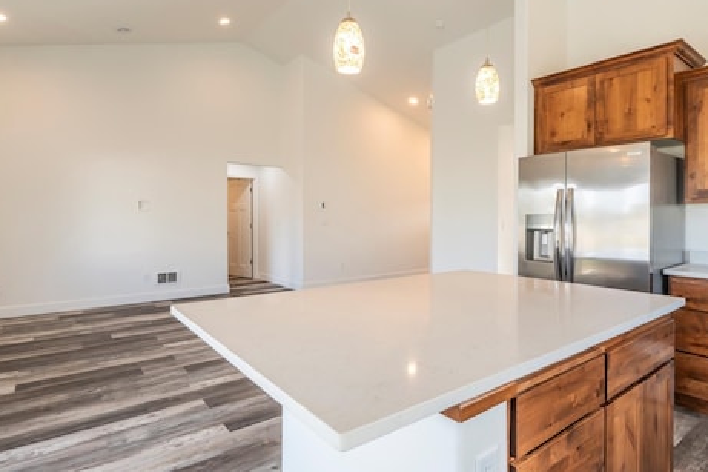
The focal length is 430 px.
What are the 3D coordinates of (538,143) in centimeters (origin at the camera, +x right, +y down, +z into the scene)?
(151, -76, 345)

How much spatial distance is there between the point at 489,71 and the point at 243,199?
22.3 feet

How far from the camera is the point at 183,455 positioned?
2.39 meters

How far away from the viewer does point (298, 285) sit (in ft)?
22.9

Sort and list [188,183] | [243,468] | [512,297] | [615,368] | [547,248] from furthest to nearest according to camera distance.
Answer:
1. [188,183]
2. [547,248]
3. [243,468]
4. [512,297]
5. [615,368]

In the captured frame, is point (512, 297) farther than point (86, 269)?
No

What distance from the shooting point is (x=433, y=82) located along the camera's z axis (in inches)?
232

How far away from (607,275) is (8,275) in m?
6.36

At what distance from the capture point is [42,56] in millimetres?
5281

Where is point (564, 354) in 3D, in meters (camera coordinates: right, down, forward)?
(0.56, 0.31, 1.16)

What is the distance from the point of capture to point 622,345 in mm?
1458

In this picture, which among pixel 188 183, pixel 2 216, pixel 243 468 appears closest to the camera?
pixel 243 468

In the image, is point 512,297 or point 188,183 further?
point 188,183

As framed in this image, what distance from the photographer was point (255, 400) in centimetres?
306

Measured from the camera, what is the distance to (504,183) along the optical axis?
517 cm

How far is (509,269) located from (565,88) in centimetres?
268

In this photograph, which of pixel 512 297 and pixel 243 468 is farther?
pixel 243 468

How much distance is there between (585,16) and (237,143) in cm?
497

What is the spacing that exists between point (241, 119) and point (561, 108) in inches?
194

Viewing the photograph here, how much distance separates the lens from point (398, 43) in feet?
18.8

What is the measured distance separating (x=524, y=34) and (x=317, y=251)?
4.63 m

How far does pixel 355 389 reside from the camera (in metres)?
0.88

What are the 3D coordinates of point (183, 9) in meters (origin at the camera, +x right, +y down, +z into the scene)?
(-1.97, -2.62, 4.85)
